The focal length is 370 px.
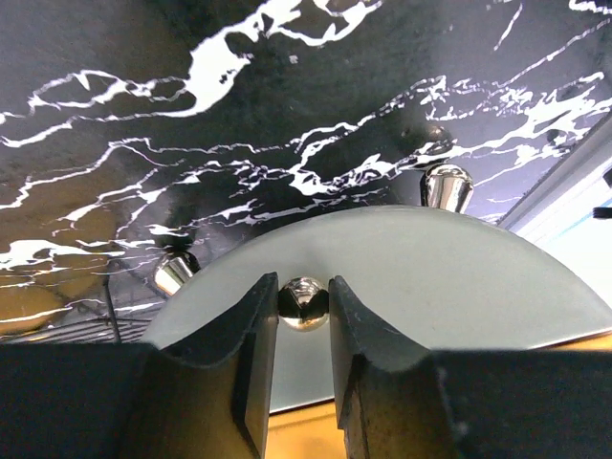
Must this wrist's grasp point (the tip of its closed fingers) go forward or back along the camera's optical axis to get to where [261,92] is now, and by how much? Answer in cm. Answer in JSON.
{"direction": "back", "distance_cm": 2.9}

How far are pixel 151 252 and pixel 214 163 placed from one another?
0.090 metres

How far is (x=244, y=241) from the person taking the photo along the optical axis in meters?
0.226

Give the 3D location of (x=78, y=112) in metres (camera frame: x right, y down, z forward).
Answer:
(-0.068, -0.036, 0.110)

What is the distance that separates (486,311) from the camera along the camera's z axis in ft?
0.504

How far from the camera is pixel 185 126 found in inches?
4.97

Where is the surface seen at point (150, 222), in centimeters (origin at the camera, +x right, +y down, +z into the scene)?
(-7.6, -0.5, 18.0)

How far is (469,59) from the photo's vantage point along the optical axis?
0.127 m

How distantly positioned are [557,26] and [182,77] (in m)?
0.122

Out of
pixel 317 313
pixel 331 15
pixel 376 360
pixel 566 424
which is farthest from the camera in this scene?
pixel 317 313

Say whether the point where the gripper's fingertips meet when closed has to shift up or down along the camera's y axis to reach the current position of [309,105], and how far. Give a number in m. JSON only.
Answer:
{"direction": "up", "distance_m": 0.064}

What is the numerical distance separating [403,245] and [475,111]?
64mm

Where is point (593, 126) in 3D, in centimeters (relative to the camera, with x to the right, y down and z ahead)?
(14.8, -5.5, 19.1)

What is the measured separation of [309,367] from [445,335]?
0.187 ft

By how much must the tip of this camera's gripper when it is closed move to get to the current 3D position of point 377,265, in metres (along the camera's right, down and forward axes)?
(0.032, -0.005, 0.011)

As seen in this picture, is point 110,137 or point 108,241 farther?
point 108,241

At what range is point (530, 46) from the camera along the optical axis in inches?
5.02

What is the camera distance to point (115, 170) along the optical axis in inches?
5.47

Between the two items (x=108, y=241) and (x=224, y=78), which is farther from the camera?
(x=108, y=241)

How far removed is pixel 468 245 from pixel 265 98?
0.345ft

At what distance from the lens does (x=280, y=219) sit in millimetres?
210

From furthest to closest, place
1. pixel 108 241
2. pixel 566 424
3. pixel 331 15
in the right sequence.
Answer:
pixel 108 241 > pixel 331 15 > pixel 566 424

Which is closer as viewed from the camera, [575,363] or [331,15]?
[575,363]

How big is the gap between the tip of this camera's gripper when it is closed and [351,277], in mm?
23

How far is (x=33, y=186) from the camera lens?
0.448 ft

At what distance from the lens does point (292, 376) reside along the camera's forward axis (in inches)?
6.07
